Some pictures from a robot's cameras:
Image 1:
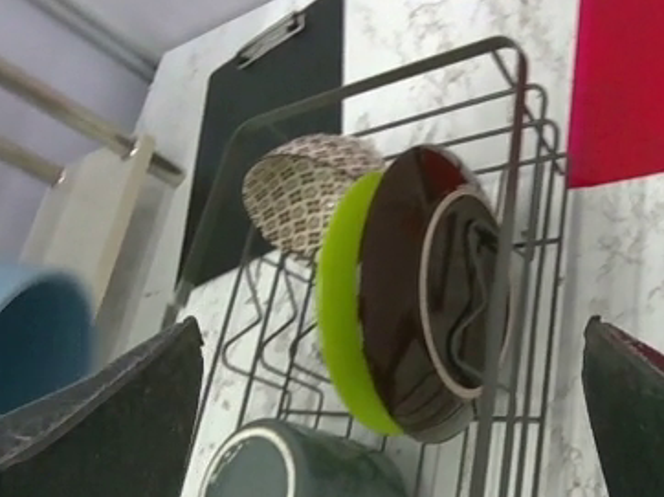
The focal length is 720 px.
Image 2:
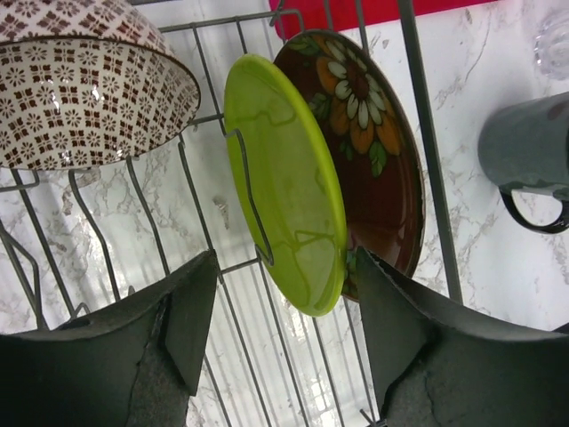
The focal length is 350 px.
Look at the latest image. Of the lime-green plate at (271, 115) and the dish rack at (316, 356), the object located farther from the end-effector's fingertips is the dish rack.
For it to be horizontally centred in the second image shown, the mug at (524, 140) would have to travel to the left.
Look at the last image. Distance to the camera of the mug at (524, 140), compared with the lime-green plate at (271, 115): farther.
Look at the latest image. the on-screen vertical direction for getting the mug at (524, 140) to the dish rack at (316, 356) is down
